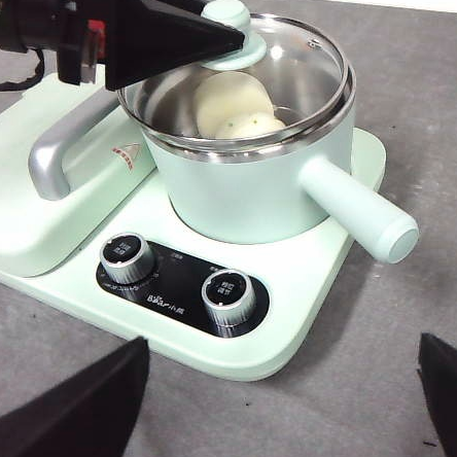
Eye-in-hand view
The left/right gap between the gripper fingers and the buns at x=233, y=109 measures 4 cm left.
The griddle lid at x=5, y=199 lies to the gripper's left.
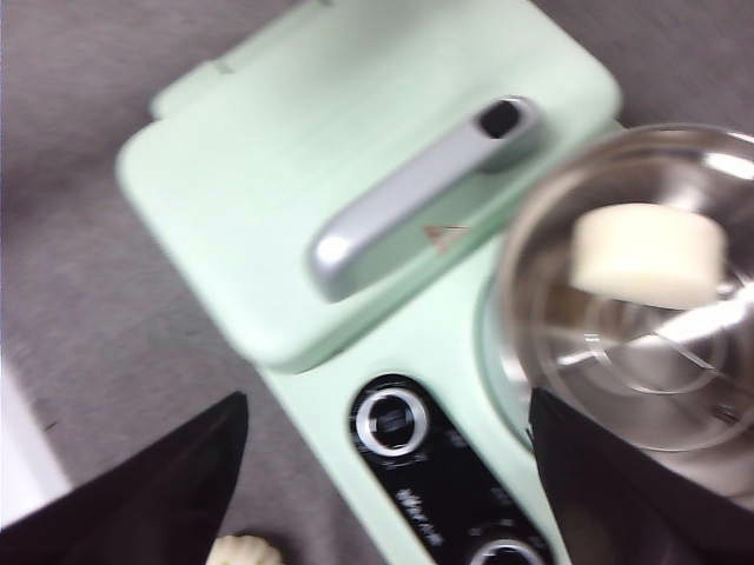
The left/right gap between the gripper fingers and the steamer measures 5 cm right.
The rack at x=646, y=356 lies to the gripper's right.
